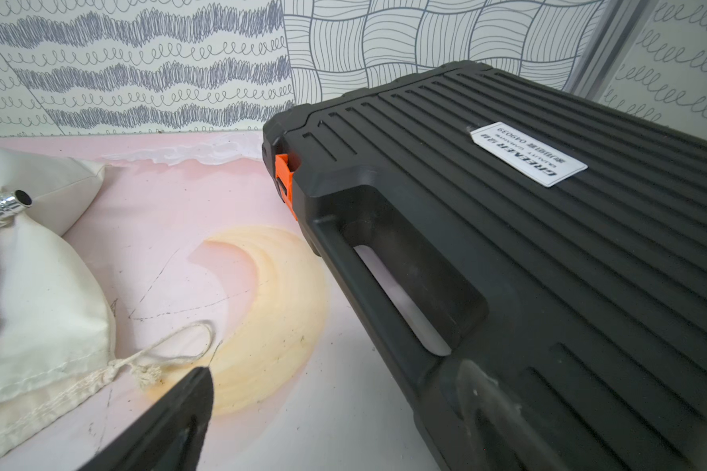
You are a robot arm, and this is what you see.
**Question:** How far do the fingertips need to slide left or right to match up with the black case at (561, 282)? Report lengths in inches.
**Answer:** Right by 4.1 in

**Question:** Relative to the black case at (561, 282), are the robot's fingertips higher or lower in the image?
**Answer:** Lower

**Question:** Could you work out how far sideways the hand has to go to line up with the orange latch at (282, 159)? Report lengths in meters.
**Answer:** Left by 0.044 m

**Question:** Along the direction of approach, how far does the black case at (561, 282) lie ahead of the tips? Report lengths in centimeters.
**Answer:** 3.8 cm

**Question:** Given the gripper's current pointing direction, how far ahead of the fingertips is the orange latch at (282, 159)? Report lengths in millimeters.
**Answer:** 159 mm

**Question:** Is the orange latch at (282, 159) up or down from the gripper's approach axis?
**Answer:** Up

